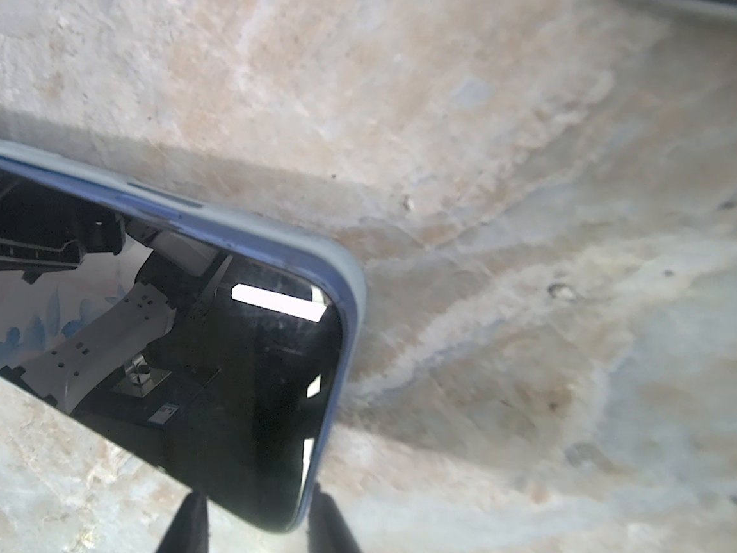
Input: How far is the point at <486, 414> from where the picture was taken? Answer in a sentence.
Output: Along the camera's viewing axis, the point at <486, 414> is 10.8 cm out.
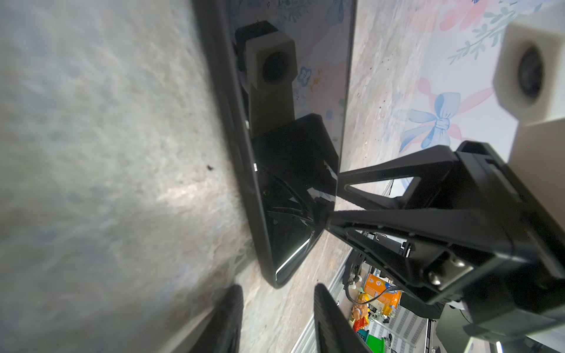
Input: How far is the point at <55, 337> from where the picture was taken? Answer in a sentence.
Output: Along the camera's viewing axis, the point at <55, 337> is 4.4 cm out.
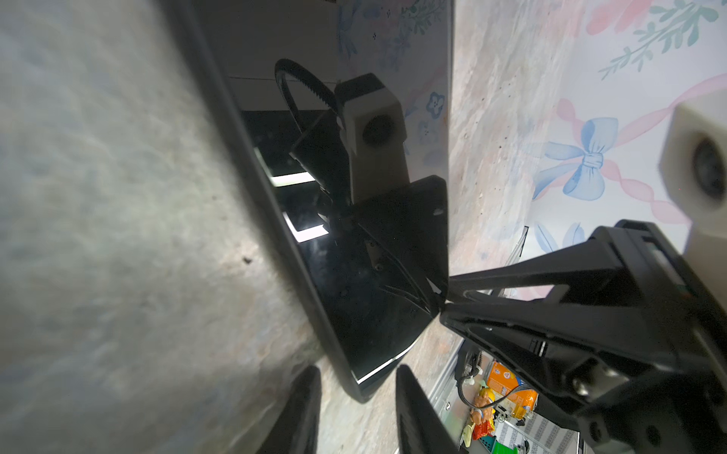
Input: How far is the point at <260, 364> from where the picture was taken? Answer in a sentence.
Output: Along the camera's viewing axis, the point at <260, 364> is 7.5 cm out.
